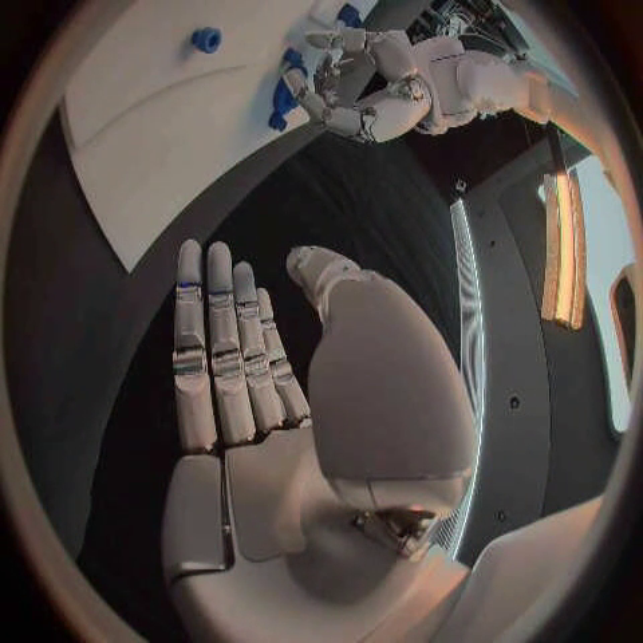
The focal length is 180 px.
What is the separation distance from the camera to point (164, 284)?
0.20 metres
